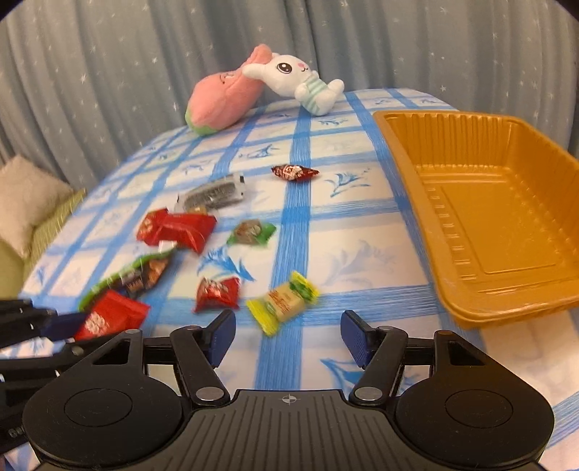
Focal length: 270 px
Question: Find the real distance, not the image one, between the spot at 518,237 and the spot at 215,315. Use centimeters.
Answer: Roughly 26.4 cm.

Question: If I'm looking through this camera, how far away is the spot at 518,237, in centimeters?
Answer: Roughly 17.6 cm.

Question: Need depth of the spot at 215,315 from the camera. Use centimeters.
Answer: Roughly 19.0 cm.

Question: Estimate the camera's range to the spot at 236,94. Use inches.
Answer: Roughly 18.7 in.

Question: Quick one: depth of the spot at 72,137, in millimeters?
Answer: Roughly 767 mm.

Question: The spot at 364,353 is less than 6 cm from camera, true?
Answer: Nope.

